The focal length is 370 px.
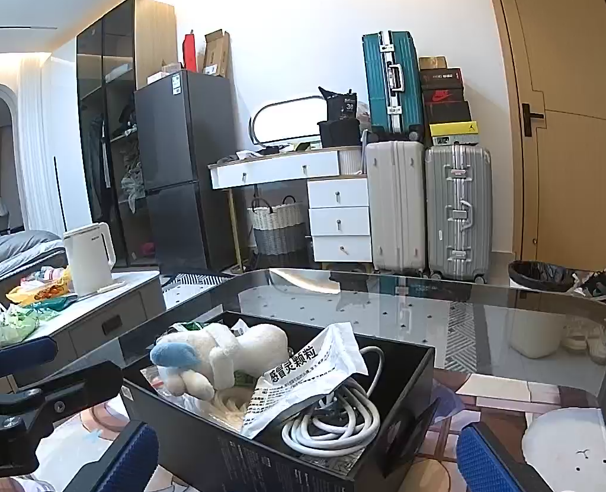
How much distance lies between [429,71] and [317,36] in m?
0.855

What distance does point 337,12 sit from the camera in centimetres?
212.5

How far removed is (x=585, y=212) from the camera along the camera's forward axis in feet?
5.980

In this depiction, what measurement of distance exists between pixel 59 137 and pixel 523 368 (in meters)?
3.737

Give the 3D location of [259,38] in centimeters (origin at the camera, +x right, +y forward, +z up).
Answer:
(-31.4, 236.8, 156.4)

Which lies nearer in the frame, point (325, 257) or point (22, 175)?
point (325, 257)

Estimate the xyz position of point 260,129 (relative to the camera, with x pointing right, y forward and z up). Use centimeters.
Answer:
(-29.0, 245.9, 82.4)

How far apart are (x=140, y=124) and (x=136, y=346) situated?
239.0 cm

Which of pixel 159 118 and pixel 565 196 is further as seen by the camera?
pixel 159 118

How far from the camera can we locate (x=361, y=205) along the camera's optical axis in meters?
1.950

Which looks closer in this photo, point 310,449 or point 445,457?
point 310,449

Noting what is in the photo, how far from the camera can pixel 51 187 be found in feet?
9.627

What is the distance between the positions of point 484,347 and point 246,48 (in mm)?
2690

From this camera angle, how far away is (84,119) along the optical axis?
8.630 ft

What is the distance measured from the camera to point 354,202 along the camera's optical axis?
6.446ft

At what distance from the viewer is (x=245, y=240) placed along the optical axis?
2563 millimetres

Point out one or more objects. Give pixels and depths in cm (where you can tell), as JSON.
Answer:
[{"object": "blue ear", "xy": [175, 354], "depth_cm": 17.5}, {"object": "black open box", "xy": [291, 483], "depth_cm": 12.9}, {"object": "white printed pouch", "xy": [309, 382], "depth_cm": 16.3}, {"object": "coiled white cable", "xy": [333, 424]}]

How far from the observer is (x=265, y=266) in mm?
2268
